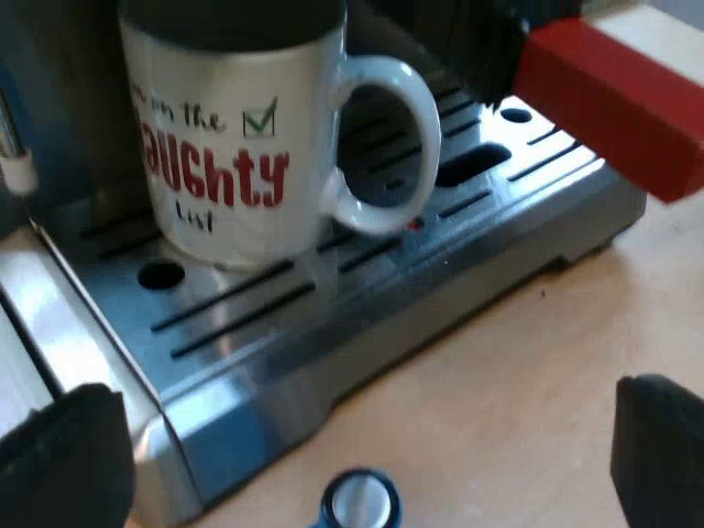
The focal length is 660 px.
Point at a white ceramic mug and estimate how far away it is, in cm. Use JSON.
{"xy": [238, 127], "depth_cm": 23.1}
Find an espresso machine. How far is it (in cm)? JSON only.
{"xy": [231, 363], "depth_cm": 24.9}
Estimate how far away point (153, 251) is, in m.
0.284
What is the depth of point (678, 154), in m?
0.126
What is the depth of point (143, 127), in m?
0.249
